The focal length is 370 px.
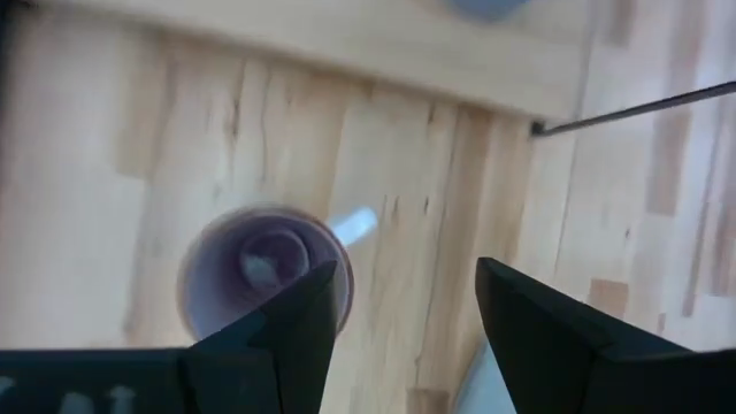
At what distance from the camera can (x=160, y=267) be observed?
0.269 m

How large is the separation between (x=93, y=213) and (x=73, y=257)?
0.033 metres

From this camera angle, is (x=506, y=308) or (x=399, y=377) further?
(x=399, y=377)

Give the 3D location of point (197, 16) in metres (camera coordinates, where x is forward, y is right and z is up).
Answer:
(0.228, -0.108, 0.120)

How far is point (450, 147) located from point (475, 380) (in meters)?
0.198

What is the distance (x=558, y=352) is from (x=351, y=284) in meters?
0.242

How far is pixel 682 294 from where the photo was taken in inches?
15.12

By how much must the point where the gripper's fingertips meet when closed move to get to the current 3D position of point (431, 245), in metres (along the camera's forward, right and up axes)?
(0.208, 0.041, -0.010)

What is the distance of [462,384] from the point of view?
0.324 m

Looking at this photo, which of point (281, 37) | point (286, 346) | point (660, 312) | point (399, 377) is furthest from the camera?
point (660, 312)

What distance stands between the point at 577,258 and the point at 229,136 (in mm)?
327

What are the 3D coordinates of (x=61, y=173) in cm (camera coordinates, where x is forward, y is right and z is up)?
(25.2, -21.3, 2.6)

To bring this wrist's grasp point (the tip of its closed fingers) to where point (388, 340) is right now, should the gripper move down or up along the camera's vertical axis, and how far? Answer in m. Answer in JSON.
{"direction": "down", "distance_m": 0.089}

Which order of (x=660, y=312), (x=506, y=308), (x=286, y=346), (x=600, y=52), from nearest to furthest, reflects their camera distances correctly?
(x=286, y=346) < (x=506, y=308) < (x=600, y=52) < (x=660, y=312)

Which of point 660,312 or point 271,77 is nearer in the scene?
point 271,77

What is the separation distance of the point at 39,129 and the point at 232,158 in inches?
4.90

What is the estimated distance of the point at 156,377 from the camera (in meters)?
0.036

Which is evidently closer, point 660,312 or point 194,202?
point 194,202

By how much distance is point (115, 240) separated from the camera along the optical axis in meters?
0.262

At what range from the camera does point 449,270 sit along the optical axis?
0.322 metres

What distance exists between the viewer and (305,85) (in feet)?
0.949

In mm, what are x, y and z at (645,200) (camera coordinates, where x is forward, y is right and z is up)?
(369, 274, 11)

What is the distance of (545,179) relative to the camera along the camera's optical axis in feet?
1.122

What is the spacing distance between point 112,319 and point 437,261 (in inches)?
9.83

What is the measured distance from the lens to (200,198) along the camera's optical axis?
0.899ft

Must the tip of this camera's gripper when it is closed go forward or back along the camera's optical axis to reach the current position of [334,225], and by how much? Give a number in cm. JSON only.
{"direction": "forward", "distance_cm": 18.8}

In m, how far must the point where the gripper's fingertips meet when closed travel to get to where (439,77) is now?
0.198
